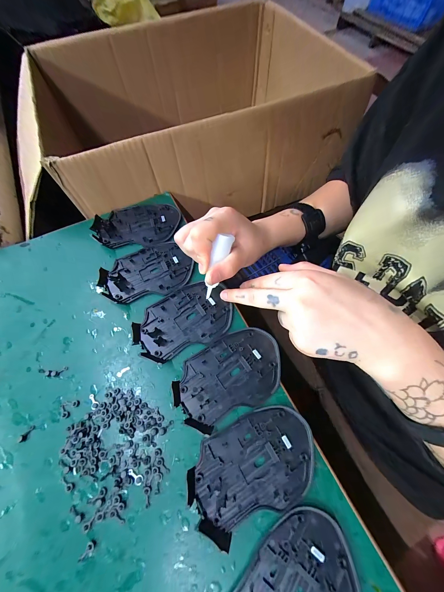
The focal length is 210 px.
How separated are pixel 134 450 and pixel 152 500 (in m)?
0.041

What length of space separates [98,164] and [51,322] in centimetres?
20.4

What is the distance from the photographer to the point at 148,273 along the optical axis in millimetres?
268

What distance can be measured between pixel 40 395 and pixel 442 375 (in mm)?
352

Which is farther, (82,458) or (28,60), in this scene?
(28,60)

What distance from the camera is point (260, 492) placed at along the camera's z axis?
0.597ft

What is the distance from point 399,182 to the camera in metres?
0.198

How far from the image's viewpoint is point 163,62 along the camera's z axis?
1.742ft

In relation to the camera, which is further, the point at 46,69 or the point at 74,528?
the point at 46,69

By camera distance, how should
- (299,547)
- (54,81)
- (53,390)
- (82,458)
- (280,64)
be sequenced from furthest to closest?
(280,64) → (54,81) → (53,390) → (82,458) → (299,547)

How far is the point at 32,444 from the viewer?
0.639 ft

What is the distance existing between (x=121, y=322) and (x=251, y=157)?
312mm

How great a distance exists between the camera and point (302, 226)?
29.6 cm

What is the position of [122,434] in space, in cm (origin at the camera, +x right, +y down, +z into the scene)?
(-9.2, 12.8, 19.7)

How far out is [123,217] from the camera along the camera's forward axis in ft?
0.993

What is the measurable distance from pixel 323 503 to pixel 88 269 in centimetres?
34.6

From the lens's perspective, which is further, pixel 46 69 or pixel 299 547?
pixel 46 69

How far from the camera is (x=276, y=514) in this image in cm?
17.6

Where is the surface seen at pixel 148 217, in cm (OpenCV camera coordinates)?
(-10.5, -11.1, 30.3)

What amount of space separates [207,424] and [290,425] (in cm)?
7.9

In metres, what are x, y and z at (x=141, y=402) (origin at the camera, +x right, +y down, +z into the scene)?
(-0.079, 0.105, 0.209)

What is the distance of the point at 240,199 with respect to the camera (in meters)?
0.391

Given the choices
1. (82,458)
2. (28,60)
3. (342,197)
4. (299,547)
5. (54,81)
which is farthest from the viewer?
(54,81)
